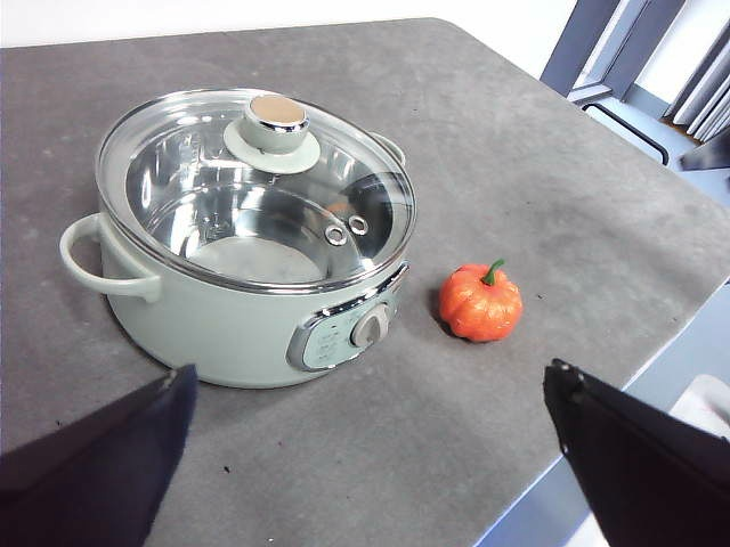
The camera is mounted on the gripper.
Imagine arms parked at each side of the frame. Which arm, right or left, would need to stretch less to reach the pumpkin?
right

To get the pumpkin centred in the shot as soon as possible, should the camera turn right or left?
right

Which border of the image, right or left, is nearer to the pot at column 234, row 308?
left

